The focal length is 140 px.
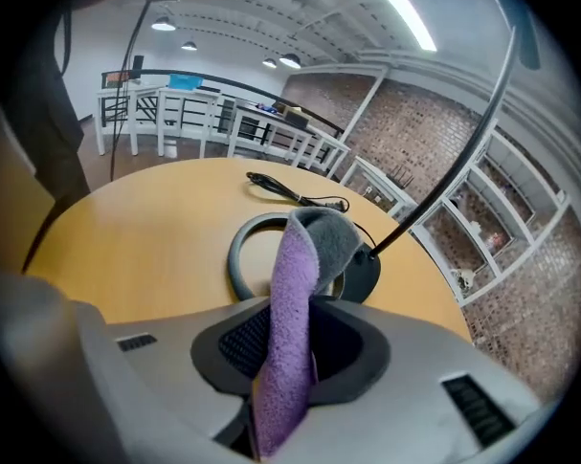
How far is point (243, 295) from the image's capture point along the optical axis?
0.364ft

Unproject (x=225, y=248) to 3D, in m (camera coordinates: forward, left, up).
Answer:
(0.139, 0.066, -0.017)

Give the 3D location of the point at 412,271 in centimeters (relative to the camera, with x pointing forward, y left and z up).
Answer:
(28.7, -29.8, -10.0)

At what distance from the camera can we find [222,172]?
0.214m

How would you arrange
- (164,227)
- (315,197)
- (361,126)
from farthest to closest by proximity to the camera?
(361,126) → (315,197) → (164,227)

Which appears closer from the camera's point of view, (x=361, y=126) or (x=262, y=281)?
(x=262, y=281)

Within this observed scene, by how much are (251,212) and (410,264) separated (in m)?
0.392

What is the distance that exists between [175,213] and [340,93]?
166.87 inches

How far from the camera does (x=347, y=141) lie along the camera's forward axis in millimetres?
2481

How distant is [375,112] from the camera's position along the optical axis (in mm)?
1872

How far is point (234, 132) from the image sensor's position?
41.72 inches

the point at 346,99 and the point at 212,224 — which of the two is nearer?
the point at 212,224

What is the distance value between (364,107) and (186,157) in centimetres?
308.3

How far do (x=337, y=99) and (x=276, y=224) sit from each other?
13.581 feet

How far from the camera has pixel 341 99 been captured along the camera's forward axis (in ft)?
8.174

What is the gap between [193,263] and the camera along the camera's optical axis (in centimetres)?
11.5

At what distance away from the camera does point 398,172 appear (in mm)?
1771

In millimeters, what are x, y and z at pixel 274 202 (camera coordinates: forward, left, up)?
(221, 26, 46)

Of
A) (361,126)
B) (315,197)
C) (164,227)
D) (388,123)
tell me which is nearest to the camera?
(164,227)

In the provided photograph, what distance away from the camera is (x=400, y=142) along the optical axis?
1.655m

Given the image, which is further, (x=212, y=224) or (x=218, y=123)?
(x=218, y=123)

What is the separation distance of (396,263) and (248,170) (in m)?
0.365

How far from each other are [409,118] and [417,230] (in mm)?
1812
